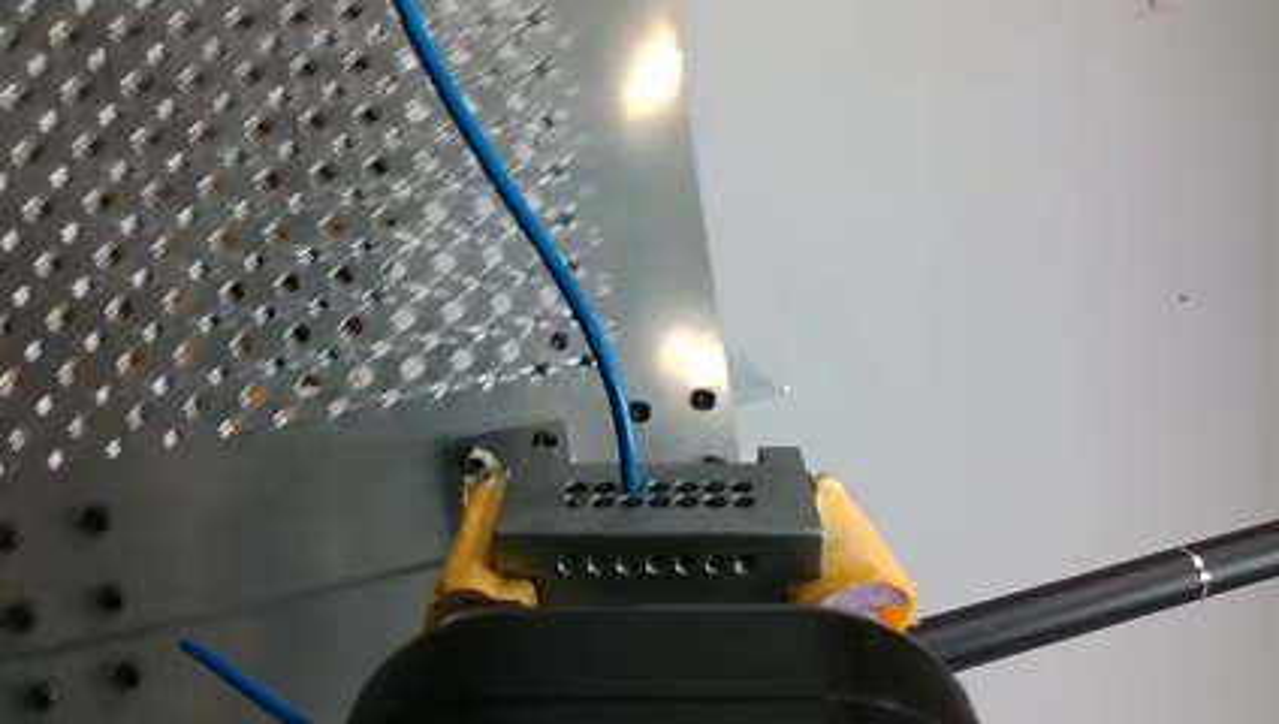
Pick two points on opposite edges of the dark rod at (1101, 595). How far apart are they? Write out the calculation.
True size ≈ 2.7 cm
Opposite edges: (1095, 572), (1109, 624)
Size in the image = √((1109 − 1095)² + (624 − 572)²) = 54 px
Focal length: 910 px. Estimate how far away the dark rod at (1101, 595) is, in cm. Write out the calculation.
Distance = focal length × true size ÷ size in the image = 910 × 2.7 ÷ 54 = 45.5 cm
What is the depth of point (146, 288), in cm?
34.3
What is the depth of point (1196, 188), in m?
1.197
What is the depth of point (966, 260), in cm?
111.9
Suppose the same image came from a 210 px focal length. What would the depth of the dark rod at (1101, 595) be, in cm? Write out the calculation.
Distance = focal length × true size ÷ size in the image = 210 × 2.7 ÷ 54 = 10.5 cm
